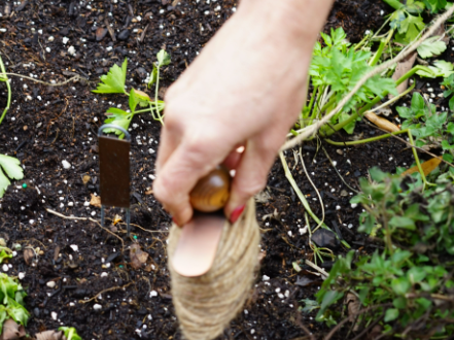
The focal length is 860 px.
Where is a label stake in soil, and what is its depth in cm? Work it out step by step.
Position in the image: (114, 172)
Endpoints: (110, 124), (128, 235)
Size in the image = √((128 - 110)² + (235 - 124)²) = 112 px
True size ≈ 10.4 cm
Distance from the camera = focal length × true size / size in the image = 860 × 10.4 / 112 = 79.9 cm
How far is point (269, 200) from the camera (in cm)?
92.7
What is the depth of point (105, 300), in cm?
85.1
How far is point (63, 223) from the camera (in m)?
0.901
